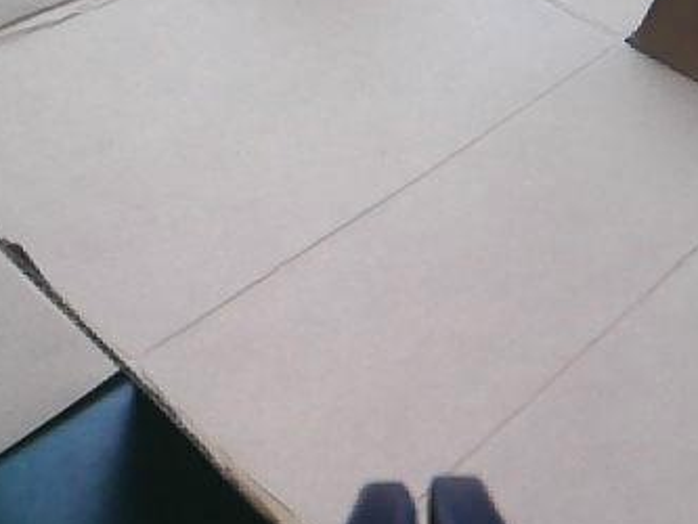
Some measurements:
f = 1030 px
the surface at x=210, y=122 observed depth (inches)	17
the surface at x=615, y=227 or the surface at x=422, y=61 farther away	surface at x=422, y=61
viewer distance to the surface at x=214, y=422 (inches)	13
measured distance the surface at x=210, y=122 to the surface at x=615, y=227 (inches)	7
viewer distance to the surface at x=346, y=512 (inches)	12
